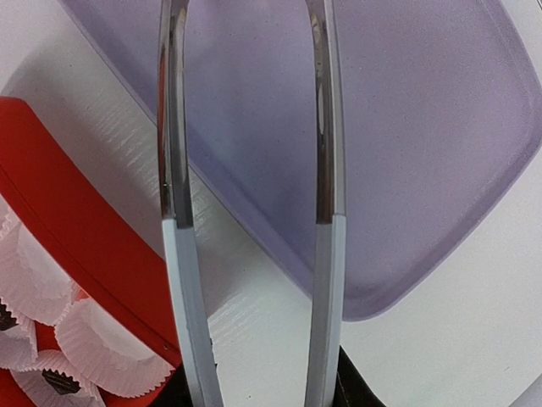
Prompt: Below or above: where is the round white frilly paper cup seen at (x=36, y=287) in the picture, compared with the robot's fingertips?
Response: In the picture, the round white frilly paper cup seen at (x=36, y=287) is above the robot's fingertips.

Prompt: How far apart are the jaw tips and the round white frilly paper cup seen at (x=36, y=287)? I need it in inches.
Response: Right now, the round white frilly paper cup seen at (x=36, y=287) is 5.7 inches from the gripper tips.

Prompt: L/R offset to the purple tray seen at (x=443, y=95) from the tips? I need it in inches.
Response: Measured left/right from the fingertips, the purple tray seen at (x=443, y=95) sits 4.1 inches to the right.

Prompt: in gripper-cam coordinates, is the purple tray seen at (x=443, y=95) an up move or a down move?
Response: In this camera frame, the fingers aim at the purple tray seen at (x=443, y=95) once they move up.

